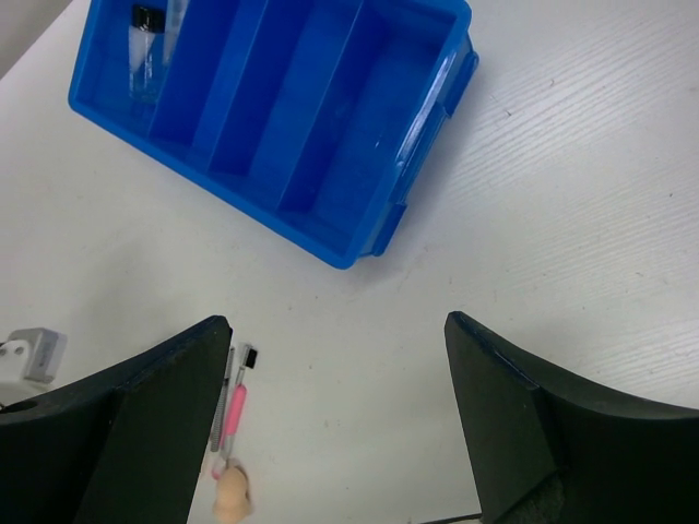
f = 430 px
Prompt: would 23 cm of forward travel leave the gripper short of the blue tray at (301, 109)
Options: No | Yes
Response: Yes

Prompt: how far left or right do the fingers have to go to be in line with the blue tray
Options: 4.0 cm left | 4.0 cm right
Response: 4.0 cm left

